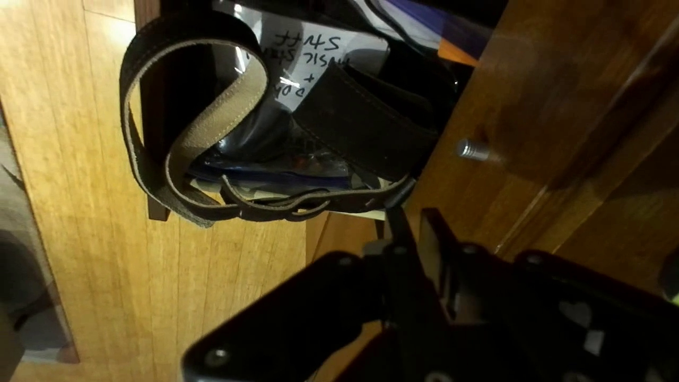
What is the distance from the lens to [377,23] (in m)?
0.281

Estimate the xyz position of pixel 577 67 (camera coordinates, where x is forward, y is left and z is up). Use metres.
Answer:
(0.182, -0.110, 0.059)

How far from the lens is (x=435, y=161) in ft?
1.014

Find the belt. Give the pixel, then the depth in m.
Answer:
(222, 114), 0.304 m

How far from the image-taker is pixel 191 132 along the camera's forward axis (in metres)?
0.306

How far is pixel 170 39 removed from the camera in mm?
228

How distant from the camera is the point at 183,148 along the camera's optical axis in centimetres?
30.8

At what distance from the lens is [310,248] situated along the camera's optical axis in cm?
79.1

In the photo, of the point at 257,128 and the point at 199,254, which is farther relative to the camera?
the point at 199,254

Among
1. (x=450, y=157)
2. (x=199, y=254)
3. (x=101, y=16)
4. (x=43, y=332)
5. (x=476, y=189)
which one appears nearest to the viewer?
(x=476, y=189)

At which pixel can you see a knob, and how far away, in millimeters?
(472, 150), 237 millimeters

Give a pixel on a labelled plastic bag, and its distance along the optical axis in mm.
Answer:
(318, 53), 291 mm

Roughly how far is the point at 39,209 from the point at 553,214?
6.551ft

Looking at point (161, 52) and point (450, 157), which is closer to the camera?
point (161, 52)

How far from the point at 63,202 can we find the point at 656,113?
1950 mm

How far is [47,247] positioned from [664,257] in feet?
7.281

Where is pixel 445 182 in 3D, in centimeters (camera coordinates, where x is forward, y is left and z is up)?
(28.7, -7.6, 0.8)

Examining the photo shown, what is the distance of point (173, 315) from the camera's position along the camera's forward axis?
220.9 cm

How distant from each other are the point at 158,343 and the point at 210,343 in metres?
2.731

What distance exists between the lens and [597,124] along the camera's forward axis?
0.546 ft
